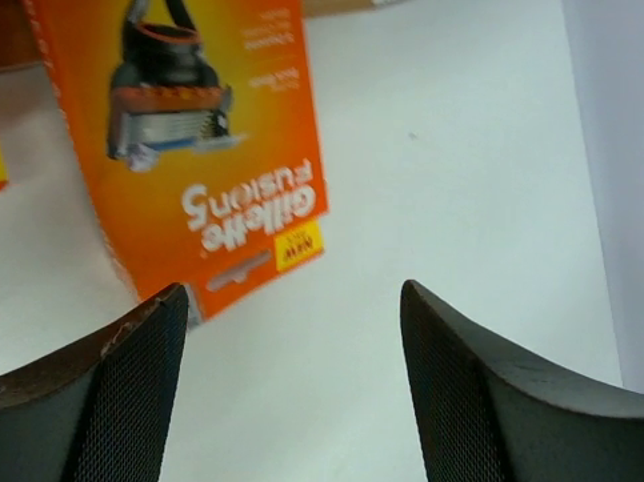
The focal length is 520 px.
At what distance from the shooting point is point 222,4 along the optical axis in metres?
0.188

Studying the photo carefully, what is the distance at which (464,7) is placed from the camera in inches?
13.30

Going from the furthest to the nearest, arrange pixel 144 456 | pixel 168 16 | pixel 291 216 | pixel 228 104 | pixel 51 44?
pixel 291 216
pixel 228 104
pixel 168 16
pixel 51 44
pixel 144 456

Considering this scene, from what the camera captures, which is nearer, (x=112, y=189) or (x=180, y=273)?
(x=112, y=189)

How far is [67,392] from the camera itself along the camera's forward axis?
0.241ft

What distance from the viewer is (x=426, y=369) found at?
0.391ft

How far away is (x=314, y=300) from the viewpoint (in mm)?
283

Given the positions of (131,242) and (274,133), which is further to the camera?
(274,133)

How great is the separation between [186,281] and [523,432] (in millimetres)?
157

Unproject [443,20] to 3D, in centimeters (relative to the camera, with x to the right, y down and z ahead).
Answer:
(7.5, -13.8, 32.6)

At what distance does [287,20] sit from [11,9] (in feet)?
0.328

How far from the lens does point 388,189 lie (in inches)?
12.25

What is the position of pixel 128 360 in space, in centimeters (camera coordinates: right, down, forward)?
(-3.6, 2.2, 9.7)

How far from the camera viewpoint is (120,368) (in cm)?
9.3

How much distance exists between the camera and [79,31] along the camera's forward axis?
0.158 m

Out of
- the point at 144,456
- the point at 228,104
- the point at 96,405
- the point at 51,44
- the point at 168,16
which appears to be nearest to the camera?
the point at 96,405

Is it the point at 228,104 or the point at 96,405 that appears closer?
the point at 96,405

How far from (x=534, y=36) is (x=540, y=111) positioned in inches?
2.23

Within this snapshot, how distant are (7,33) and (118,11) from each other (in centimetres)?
3.7

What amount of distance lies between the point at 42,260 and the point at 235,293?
0.078m

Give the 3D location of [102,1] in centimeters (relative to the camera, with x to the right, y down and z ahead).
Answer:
(-7.1, -7.7, 16.1)

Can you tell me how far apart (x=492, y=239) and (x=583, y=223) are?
0.147 metres

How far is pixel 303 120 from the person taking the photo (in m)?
0.223
